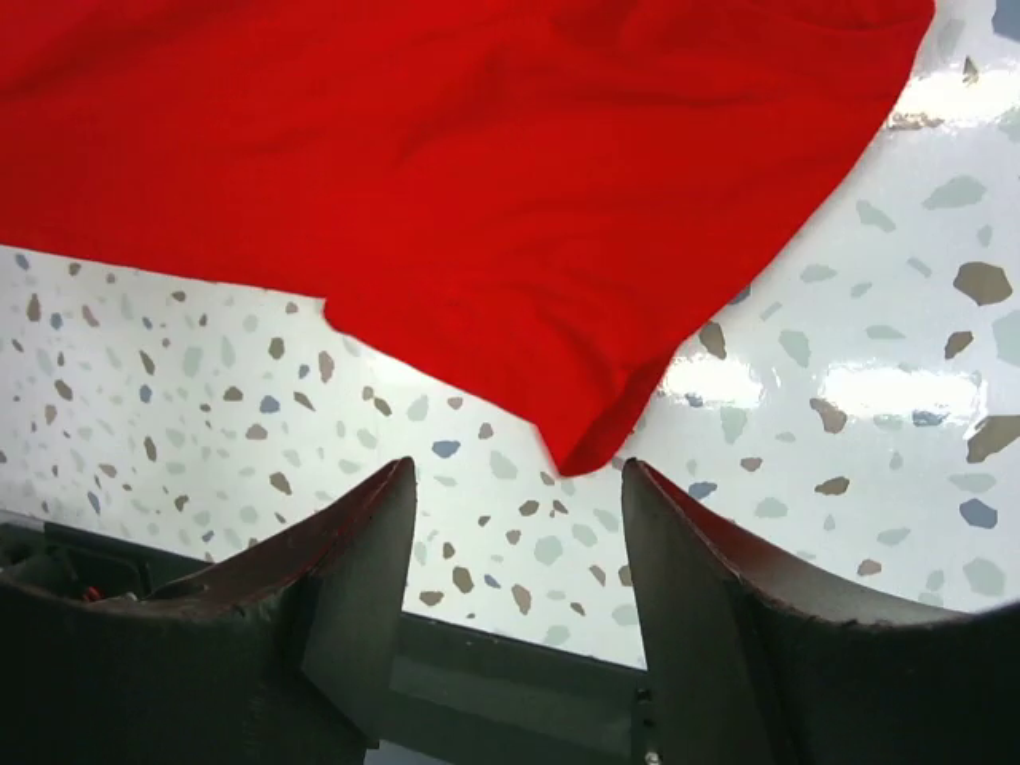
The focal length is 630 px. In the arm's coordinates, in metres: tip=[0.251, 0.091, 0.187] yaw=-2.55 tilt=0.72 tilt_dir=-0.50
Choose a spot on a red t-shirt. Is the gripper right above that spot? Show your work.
Red t-shirt: at (582, 448)
Spot straight below the gripper: (657, 345)
Gap right in the picture ≈ -0.038 m
Gap up in the picture ≈ -0.058 m
Picture right, in the arm's axes = (cos(yaw), sin(yaw)) = (cos(-2.55), sin(-2.55)) = (-0.830, -0.558)
Picture up, in the arm's axes = (-sin(yaw), cos(yaw)) = (0.558, -0.830)
Move = gap right × picture right + gap up × picture up = -0.038 × (-0.830, -0.558) + (-0.058) × (0.558, -0.830) = (-0.001, 0.069) m
Goal = tip + move = (0.251, 0.091) + (-0.001, 0.069) = (0.250, 0.160) m
Length of the move = √((-0.001)² + 0.069²) = 0.069 m
Lined up (within 0.02 m)? 0.069 ≥ 0.02, so no
